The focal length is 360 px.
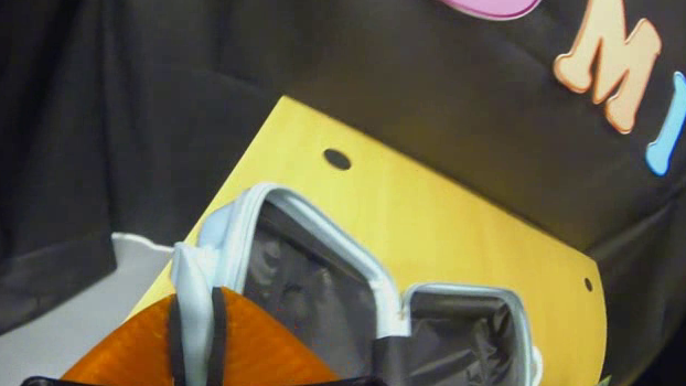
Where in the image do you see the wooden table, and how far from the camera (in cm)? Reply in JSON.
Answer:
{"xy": [437, 210], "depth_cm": 64.8}

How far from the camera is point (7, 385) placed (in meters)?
0.449

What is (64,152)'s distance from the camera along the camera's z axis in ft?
1.762

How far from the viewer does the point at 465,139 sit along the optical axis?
2.250ft

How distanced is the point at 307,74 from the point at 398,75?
17.2 centimetres

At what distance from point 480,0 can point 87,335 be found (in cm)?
121.2

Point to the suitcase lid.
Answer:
[317, 266]

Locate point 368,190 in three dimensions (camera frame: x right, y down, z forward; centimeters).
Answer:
(4.4, -0.4, 58.9)

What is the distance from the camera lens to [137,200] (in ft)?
2.760

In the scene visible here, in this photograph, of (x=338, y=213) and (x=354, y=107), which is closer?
(x=338, y=213)

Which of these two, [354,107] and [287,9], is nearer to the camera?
[287,9]

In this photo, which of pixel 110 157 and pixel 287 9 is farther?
pixel 110 157

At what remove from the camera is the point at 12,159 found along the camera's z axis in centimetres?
41.1

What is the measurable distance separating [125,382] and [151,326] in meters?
0.033

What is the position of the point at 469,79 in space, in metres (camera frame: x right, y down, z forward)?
(0.248, -0.215, 0.595)

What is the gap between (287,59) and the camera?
60.4cm

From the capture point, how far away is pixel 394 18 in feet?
1.737

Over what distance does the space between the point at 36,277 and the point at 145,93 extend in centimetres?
59.0

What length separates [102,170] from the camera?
2.166 feet
